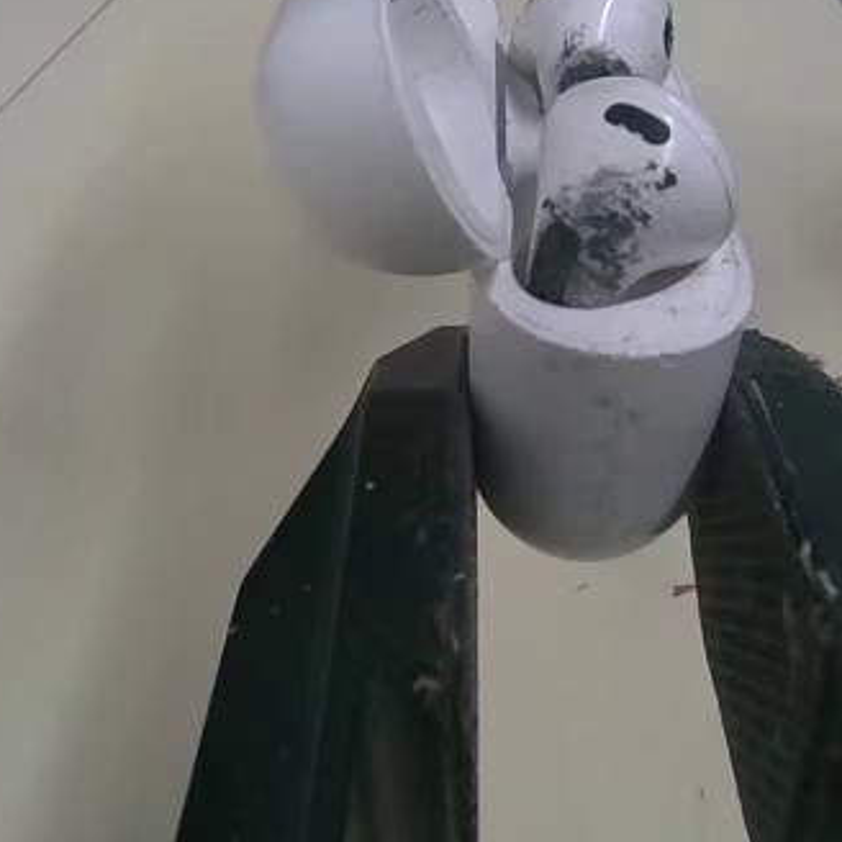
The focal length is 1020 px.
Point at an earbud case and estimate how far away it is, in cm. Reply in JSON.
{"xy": [355, 50], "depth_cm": 6.4}
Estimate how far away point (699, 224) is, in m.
0.066
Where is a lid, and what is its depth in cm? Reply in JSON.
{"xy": [378, 109], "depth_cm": 6.2}
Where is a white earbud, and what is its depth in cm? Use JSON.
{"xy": [635, 186], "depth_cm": 6.6}
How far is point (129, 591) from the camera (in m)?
0.208
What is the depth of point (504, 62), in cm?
8.2
